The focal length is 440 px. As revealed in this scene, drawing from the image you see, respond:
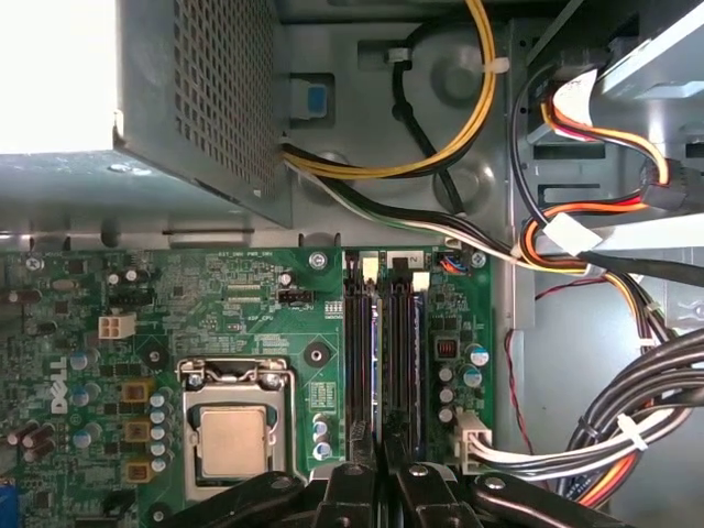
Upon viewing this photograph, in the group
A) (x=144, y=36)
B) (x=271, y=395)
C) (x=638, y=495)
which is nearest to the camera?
(x=144, y=36)

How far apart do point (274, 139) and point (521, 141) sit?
11.3cm

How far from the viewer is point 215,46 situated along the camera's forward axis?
3.90 inches

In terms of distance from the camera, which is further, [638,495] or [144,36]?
[638,495]

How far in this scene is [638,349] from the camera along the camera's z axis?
0.21 meters

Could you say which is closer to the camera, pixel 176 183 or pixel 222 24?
pixel 176 183

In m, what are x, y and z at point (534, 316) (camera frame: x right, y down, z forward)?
(0.086, 0.022, 0.203)

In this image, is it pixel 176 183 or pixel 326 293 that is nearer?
pixel 176 183

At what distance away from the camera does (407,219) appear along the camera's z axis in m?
0.20

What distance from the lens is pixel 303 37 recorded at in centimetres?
20.9

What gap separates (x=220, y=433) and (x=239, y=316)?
0.175 feet

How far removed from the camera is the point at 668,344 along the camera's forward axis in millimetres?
144

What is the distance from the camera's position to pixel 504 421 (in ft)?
0.67

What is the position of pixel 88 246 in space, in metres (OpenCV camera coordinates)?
(-0.126, -0.011, 0.208)

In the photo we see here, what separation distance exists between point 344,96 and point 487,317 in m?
0.12

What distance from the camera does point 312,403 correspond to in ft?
0.66

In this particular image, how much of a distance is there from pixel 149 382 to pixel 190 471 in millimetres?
45

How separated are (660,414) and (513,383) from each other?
0.07 metres

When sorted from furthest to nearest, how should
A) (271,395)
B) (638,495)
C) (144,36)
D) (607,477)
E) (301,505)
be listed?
1. (638,495)
2. (271,395)
3. (607,477)
4. (301,505)
5. (144,36)

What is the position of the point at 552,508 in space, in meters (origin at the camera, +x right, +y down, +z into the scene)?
(0.041, 0.048, 0.087)

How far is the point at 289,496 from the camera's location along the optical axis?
9.6cm

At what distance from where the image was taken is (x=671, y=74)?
12.5 centimetres

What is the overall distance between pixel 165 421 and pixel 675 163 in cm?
22.0
